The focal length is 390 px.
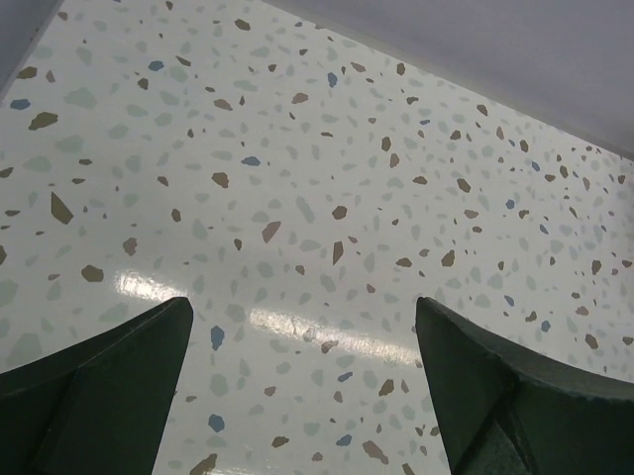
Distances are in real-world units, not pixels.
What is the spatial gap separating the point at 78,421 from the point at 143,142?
358 millimetres

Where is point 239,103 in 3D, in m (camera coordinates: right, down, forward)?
(-0.093, -0.152, 0.426)

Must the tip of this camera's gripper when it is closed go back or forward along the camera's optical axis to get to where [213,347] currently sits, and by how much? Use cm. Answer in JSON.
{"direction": "forward", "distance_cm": 20.4}

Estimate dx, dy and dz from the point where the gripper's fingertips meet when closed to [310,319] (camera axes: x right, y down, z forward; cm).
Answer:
(-0.5, 5.4, 23.6)

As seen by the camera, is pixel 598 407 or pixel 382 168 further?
pixel 382 168

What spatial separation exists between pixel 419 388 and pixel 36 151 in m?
0.436

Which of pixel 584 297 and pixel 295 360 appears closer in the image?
pixel 295 360

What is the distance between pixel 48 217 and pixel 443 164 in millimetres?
428

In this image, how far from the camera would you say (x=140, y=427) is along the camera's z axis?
10.5 centimetres

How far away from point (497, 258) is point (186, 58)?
1.407ft

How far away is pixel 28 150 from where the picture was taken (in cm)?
35.1

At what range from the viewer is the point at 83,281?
336 millimetres

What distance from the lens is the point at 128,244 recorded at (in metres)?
0.354

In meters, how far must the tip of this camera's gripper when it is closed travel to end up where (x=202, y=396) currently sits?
0.242

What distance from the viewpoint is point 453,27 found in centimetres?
48.8

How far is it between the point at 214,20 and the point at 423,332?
453 mm

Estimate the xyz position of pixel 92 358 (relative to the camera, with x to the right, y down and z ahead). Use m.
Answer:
(-0.052, 0.027, 0.086)

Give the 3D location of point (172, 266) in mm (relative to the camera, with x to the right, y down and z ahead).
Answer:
(-141, 24, 360)

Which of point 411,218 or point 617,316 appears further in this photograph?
point 617,316

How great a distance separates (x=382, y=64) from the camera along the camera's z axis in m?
0.500

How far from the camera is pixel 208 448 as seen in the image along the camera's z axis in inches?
12.95

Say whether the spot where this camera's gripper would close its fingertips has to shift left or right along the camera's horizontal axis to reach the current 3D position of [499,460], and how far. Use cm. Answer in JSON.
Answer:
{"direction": "right", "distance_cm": 4.5}

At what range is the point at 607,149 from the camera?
58.2cm

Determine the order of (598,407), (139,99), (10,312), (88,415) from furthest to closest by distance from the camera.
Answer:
(139,99)
(10,312)
(88,415)
(598,407)

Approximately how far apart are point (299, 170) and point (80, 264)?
230mm

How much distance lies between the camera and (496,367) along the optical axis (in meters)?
0.082

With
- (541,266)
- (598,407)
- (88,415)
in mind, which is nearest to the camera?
(598,407)
